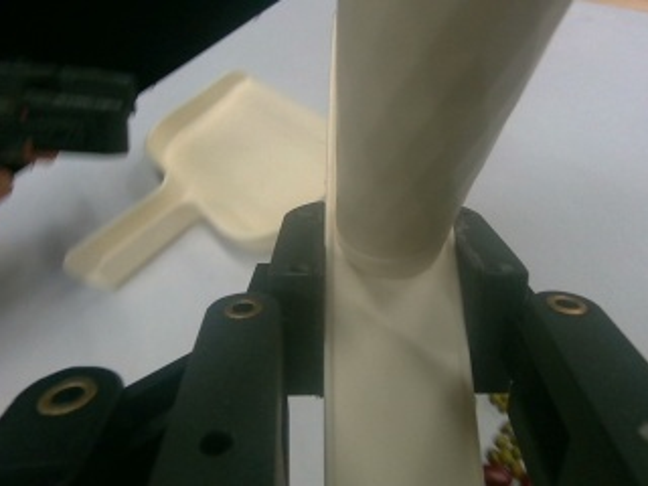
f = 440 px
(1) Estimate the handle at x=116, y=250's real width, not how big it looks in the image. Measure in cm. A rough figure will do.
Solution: Roughly 3 cm
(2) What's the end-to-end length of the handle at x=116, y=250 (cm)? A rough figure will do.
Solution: Roughly 8 cm
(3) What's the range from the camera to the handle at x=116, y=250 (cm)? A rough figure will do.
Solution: Roughly 26 cm
